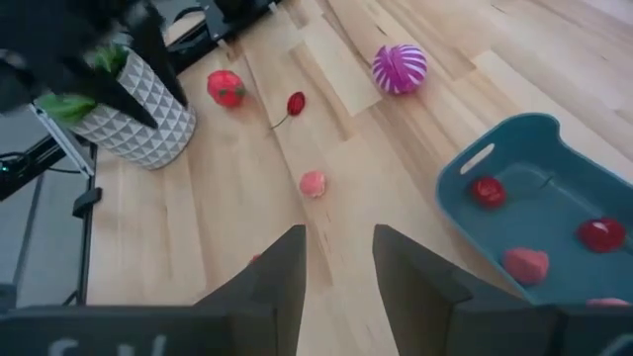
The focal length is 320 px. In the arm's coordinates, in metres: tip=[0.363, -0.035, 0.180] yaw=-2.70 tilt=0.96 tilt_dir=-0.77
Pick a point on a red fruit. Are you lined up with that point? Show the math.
Red fruit: at (600, 232)
Going straight down, the gripper lands at: (433, 308)
Offset right in the picture ≈ 0.120 m
Offset up in the picture ≈ 0.041 m
Picture right, in the arm's axes = (cos(yaw), sin(yaw)) = (cos(-2.70), sin(-2.70)) = (-0.904, -0.427)
Picture up, in the arm's axes = (-sin(yaw), cos(yaw)) = (0.427, -0.904)
Move = offset right × picture right + offset up × picture up = 0.120 × (-0.904, -0.427) + 0.041 × (0.427, -0.904) = (-0.091, -0.088) m
Target = tip + move = (0.363, -0.035) + (-0.091, -0.088) = (0.272, -0.123) m
Distance to move = √((-0.091)² + (-0.088)²) = 0.127 m
Lined up (within 0.02 m)? 0.127 ≥ 0.02, so no
